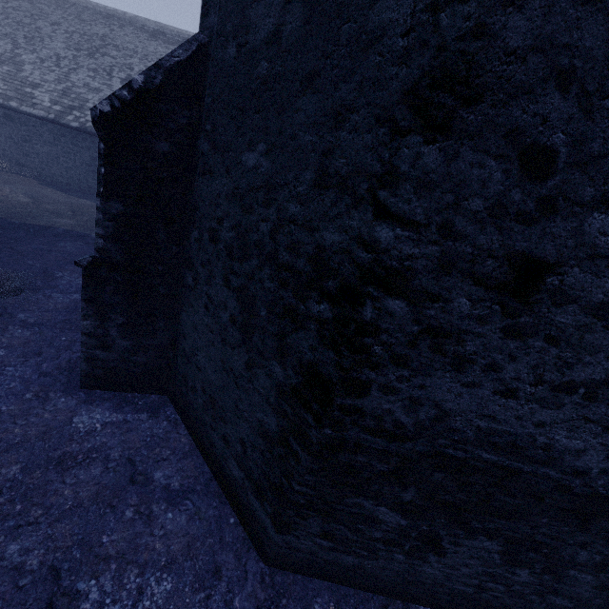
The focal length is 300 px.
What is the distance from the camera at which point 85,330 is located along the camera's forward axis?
4.53 metres

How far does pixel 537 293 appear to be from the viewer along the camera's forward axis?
198 cm

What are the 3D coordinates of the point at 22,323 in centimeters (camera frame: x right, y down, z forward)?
(-550, 36, 593)

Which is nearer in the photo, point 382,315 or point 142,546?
point 382,315

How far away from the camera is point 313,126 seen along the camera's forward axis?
2350mm

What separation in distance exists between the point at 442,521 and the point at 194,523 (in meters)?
2.83

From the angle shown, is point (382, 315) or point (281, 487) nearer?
point (382, 315)

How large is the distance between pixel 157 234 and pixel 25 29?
22056 mm

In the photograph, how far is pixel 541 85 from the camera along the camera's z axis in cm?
157

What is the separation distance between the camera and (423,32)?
1.71 m

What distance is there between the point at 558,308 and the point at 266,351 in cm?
235

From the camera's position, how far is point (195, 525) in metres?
3.68

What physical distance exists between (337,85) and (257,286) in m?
1.80

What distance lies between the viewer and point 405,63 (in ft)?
5.90

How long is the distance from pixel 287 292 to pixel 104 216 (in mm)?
2844

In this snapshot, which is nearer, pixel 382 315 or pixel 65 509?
pixel 382 315

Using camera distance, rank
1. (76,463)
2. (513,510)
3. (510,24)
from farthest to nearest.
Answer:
1. (76,463)
2. (513,510)
3. (510,24)

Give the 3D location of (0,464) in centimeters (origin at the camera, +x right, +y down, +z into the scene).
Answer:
(-369, 194, 369)

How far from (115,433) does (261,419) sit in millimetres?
2659

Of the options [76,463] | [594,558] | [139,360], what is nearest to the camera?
[594,558]

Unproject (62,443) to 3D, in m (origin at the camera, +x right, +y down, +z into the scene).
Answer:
(-3.27, 1.88, 4.11)

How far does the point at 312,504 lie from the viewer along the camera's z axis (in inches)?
119

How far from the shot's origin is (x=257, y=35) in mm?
2711
